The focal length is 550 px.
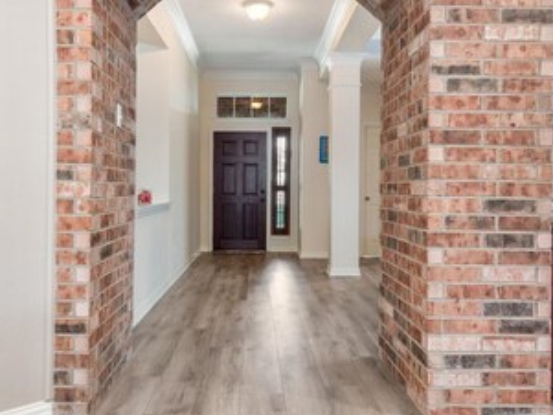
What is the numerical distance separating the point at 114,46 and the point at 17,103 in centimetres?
62

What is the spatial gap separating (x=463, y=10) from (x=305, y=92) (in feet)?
17.2

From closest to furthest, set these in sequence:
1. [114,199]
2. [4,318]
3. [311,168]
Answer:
[4,318]
[114,199]
[311,168]

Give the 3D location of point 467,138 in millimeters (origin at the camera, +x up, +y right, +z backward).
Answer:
(290, 790, -2312)

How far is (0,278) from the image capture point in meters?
2.17

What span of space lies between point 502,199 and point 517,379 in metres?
0.75

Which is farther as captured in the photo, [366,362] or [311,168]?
[311,168]

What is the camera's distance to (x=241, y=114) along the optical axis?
837cm

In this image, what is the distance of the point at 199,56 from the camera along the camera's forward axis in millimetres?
7005

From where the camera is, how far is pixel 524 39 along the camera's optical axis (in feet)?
7.54

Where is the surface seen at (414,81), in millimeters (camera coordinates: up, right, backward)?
(573, 619, -2498)

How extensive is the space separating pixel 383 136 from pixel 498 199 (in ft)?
2.84

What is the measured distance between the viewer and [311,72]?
749 centimetres

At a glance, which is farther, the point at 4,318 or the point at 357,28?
the point at 357,28

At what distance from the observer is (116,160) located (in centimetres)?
269

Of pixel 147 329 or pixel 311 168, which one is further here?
pixel 311 168

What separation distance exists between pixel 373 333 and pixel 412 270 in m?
1.32

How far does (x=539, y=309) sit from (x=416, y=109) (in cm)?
99

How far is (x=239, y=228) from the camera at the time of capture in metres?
8.46

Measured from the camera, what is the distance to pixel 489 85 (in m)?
2.30

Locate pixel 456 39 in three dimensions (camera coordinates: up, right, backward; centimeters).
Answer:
(70, 74, -229)

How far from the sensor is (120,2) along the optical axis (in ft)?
8.75

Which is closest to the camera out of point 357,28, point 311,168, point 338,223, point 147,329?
point 147,329
